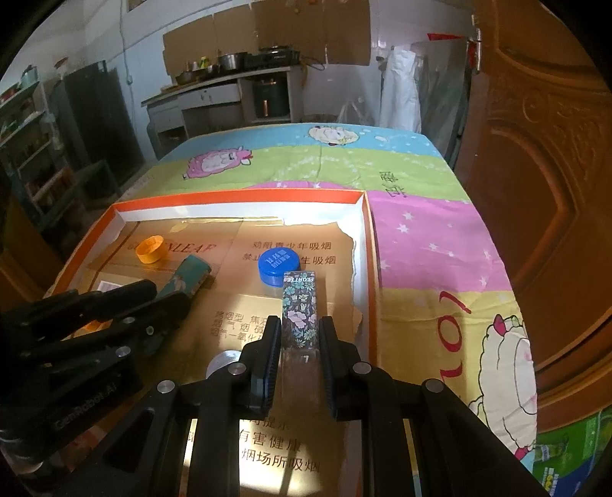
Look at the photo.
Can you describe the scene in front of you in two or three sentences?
A shallow orange-rimmed box lined with brown card sits on a table with a colourful cartoon-print cloth, and it holds bottle caps and a few other small items. Black gripper jaws are around a slim item with a floral pattern, and another black robotic gripper reaches in from the left. Behind the table are a counter with pots on it, cluttered shelves and a carved wooden door.
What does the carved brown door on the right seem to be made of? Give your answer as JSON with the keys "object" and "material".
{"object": "door", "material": "wood"}
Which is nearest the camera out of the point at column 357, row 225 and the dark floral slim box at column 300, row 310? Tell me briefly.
Looks like the dark floral slim box at column 300, row 310.
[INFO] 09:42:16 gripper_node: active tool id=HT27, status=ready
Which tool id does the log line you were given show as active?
The active tool id is HT27.
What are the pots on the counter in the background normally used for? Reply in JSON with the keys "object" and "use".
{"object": "pots", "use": "cooking food"}
